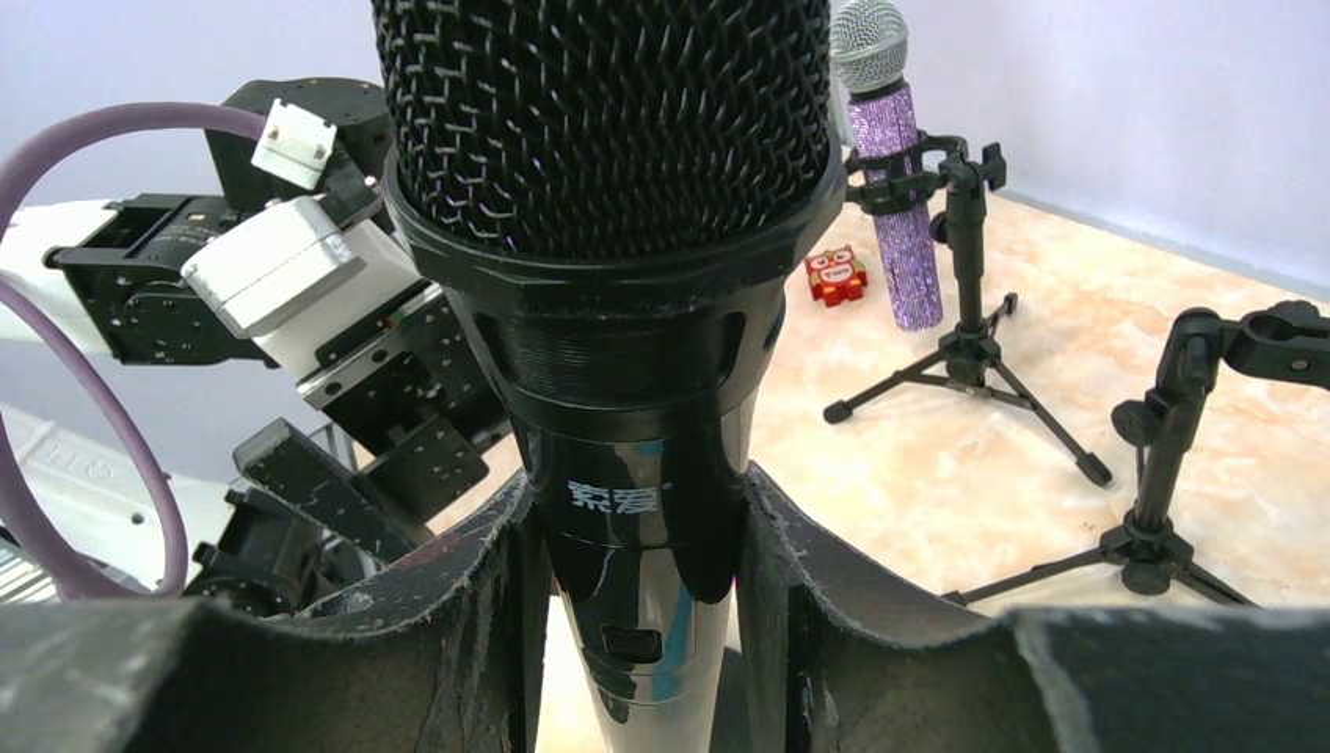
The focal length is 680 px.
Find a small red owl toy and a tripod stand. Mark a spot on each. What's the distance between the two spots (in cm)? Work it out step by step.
Small red owl toy: at (838, 275), depth ≈ 66.1 cm
Tripod stand: at (966, 352), depth ≈ 48.0 cm
Difference in the image plane ≈ 9.4 cm
Depth difference = 66.1 − 48.0 = 18.1 cm
Distance = √(difference in the image plane² + depth difference²) = √(9.4² + 18.1²) = 20.4 cm
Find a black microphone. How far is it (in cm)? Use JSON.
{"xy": [617, 173], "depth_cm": 6.7}
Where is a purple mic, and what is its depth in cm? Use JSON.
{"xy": [871, 32], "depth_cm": 42.0}
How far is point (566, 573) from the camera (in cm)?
11.8
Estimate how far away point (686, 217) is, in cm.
7.0
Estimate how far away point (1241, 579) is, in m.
0.379
